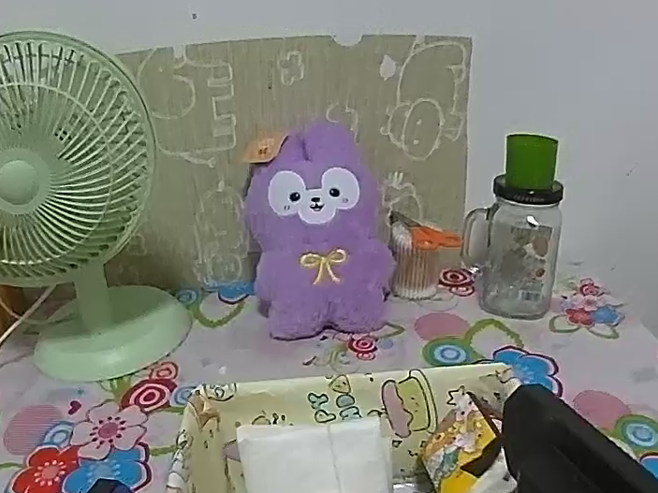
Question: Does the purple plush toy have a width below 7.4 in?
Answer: yep

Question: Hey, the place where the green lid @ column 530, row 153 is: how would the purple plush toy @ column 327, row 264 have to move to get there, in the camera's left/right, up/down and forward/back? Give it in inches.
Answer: right: 8 in, up: 4 in, back: 1 in

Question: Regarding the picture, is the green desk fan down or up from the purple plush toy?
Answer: up

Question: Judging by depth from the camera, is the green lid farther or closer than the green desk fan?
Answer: farther

